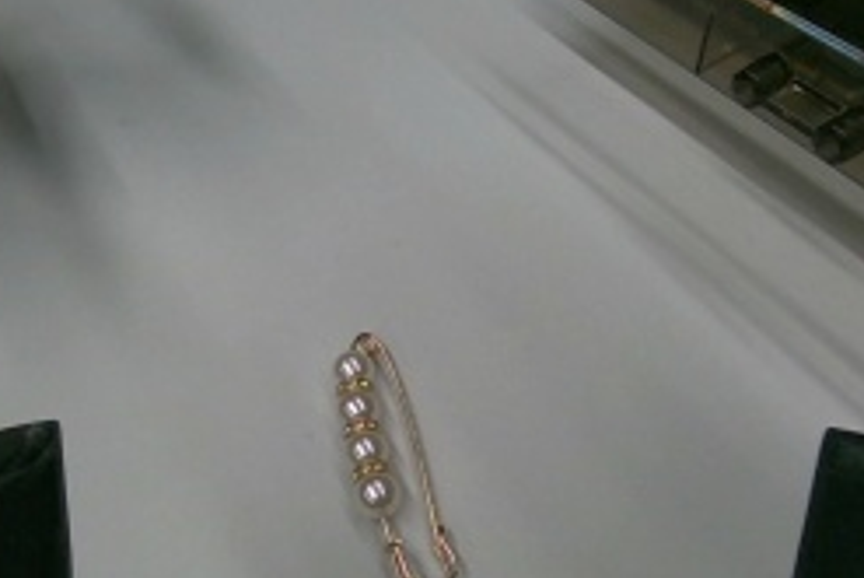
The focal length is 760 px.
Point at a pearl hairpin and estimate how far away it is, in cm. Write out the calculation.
Pixel: (376, 485)
Endpoints: (354, 478), (424, 457)
Apparent span = sqrt((424 - 354)**2 + (478 - 457)**2) = 73 px
Physical span ~ 1.9 cm
Depth = focal length * physical span / apparent span = 760 * 1.9 / 73 = 19.8 cm
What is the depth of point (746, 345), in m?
0.20
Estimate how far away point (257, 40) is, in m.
0.30
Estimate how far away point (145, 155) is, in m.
0.28
